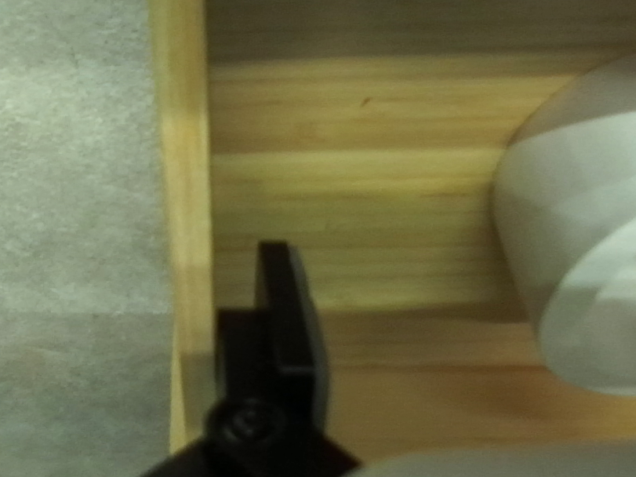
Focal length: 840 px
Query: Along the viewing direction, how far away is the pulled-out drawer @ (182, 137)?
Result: 0.103 meters, roughly.
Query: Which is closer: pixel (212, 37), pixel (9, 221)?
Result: Pixel (212, 37) is closest.
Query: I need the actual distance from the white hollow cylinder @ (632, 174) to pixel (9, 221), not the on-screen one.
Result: Roughly 0.146 meters in a straight line.
